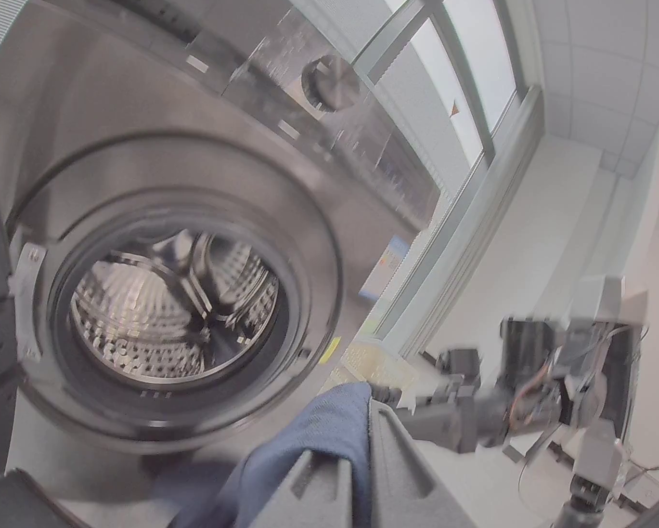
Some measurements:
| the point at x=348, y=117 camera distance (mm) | 254 |
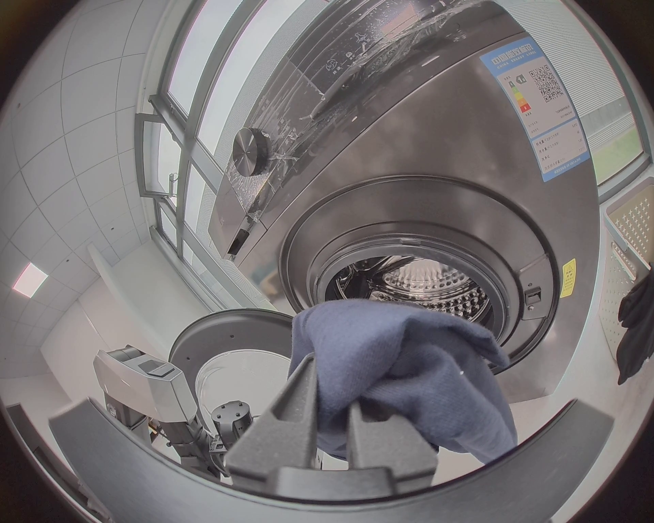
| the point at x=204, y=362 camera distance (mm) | 309 |
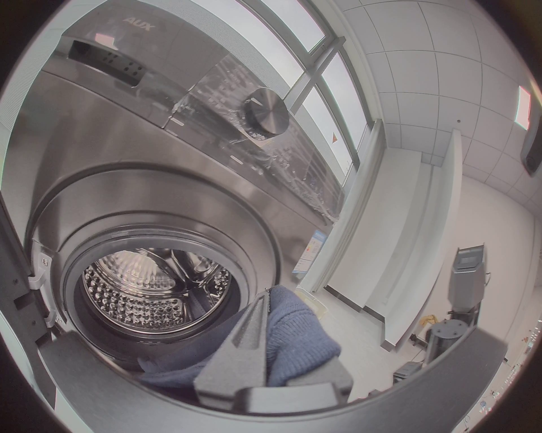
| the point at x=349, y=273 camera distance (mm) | 2097 |
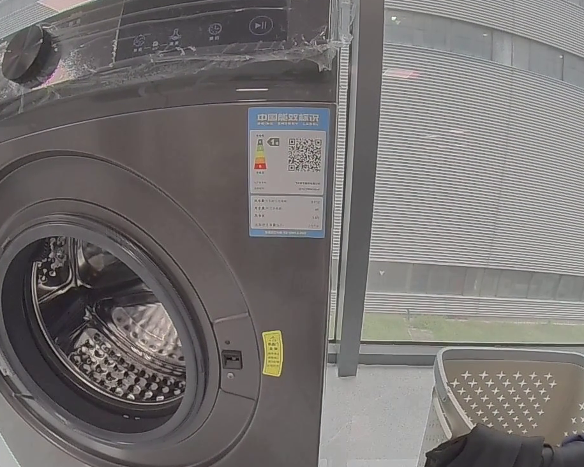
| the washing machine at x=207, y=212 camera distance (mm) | 302 |
